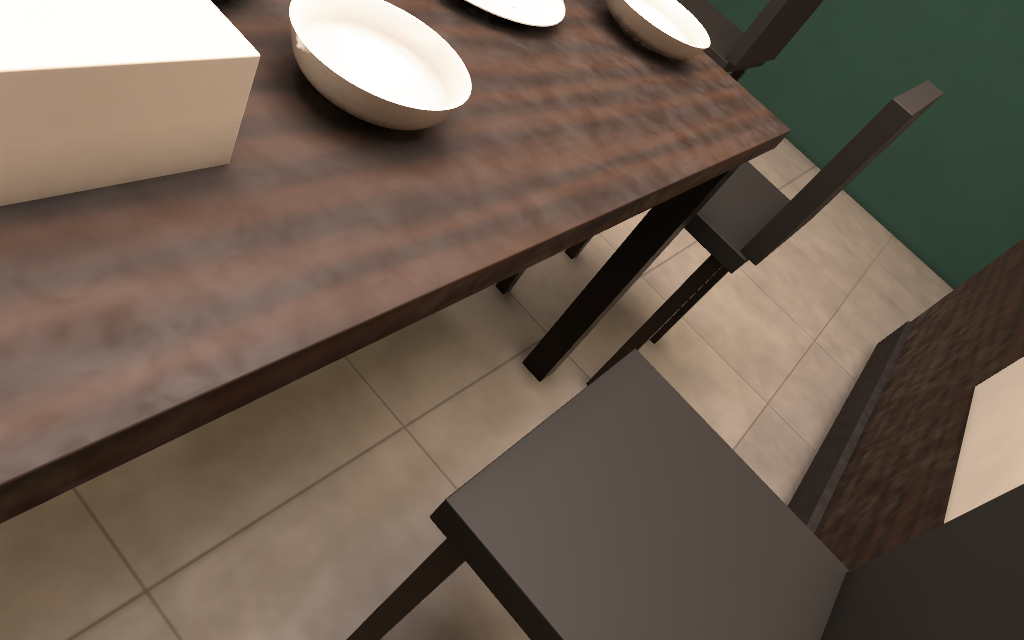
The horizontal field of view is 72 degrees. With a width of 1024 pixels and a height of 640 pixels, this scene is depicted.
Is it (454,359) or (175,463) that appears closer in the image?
(175,463)

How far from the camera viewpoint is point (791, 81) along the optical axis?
347.1 centimetres

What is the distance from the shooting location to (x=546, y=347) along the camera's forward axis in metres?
1.533

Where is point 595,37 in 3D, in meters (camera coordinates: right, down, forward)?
(0.118, -0.400, 1.007)

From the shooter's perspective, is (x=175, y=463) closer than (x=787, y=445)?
Yes

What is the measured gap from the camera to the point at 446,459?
132.5cm

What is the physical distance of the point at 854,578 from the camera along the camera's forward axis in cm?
85.1

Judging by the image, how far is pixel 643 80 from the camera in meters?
0.991

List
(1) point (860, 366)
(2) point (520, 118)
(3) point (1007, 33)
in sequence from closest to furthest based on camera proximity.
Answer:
(2) point (520, 118), (1) point (860, 366), (3) point (1007, 33)

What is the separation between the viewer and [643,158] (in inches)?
32.60

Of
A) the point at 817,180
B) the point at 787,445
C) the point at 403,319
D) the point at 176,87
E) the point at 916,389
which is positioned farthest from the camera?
the point at 787,445

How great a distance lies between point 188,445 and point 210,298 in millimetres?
792

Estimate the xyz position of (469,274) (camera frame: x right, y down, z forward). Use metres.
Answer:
(-0.032, -0.035, 0.543)

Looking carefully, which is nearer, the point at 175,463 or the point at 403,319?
the point at 403,319

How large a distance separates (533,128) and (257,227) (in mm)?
362

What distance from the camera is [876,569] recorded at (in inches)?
32.54

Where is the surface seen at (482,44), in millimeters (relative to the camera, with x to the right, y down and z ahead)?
(-34, -314, 811)

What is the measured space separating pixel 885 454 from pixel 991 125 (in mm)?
2325

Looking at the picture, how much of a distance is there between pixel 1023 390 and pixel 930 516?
309 millimetres

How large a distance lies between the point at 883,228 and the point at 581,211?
3.260m

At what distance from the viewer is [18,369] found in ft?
1.102

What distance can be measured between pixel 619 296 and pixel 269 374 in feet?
3.498

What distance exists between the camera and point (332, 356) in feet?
1.531
